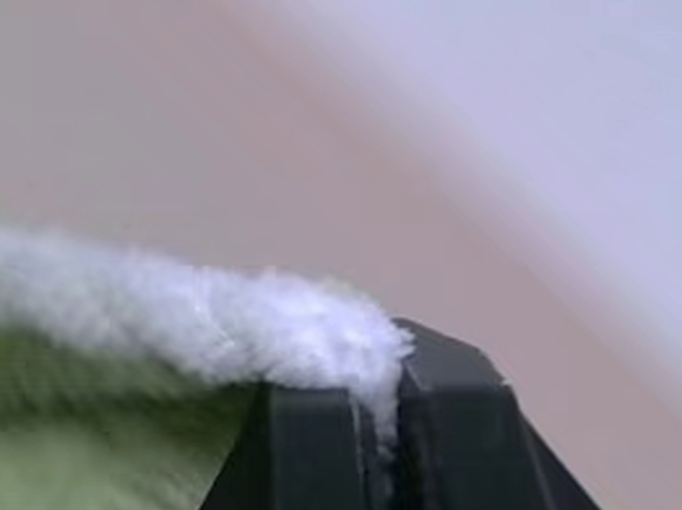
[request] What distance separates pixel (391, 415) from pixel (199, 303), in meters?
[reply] 0.019 m
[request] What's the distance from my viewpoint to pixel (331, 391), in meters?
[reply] 0.079 m
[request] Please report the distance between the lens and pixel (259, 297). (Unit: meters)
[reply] 0.086 m
